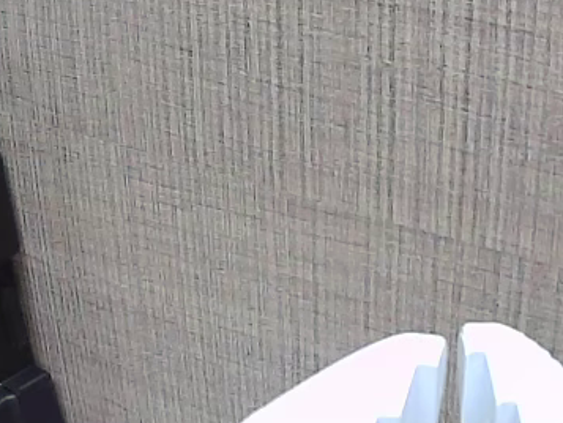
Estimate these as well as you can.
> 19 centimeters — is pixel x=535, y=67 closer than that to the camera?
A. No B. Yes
B
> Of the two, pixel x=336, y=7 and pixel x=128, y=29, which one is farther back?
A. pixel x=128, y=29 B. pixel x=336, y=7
A
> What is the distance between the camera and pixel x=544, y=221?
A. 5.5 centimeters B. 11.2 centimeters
B
